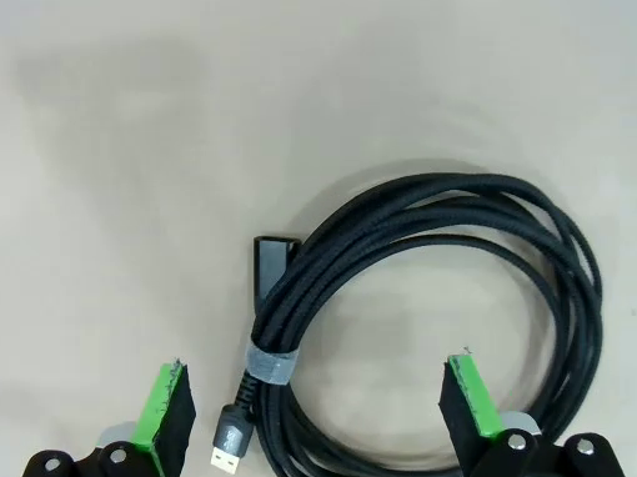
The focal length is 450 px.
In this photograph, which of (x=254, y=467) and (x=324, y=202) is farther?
(x=254, y=467)

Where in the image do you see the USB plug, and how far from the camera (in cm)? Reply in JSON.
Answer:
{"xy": [230, 443], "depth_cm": 16.8}

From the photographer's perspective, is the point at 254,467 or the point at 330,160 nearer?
the point at 330,160

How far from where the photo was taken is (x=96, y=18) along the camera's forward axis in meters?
0.15

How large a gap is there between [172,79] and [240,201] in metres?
0.05

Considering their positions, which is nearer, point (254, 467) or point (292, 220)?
point (292, 220)

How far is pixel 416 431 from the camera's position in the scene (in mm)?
186

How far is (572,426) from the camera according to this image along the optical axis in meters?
0.19

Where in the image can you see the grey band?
[269,362]

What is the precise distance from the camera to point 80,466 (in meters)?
0.09

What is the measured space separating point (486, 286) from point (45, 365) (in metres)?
0.20

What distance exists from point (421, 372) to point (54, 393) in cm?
16.9

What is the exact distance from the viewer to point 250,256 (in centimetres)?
16.9

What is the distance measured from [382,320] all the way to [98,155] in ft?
0.43

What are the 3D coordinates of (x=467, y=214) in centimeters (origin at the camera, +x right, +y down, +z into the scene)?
(5.3, -0.9, 15.5)

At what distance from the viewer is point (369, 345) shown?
6.97 inches

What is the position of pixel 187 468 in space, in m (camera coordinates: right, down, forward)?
(-0.062, 0.108, 0.188)

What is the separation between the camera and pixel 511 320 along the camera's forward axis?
177mm

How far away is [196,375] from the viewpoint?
179mm
